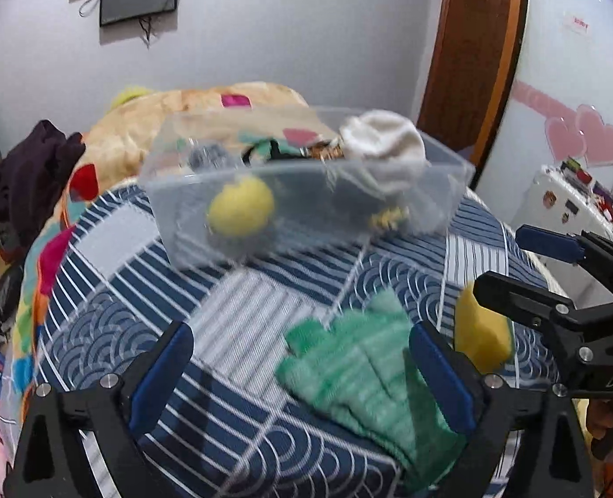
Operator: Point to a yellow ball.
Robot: x=241, y=211
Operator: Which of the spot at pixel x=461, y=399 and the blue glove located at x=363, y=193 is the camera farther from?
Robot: Blue glove not found
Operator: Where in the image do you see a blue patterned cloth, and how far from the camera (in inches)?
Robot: x=134, y=281, 6.4 inches
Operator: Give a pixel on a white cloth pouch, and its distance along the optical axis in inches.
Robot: x=384, y=150, 8.3 inches
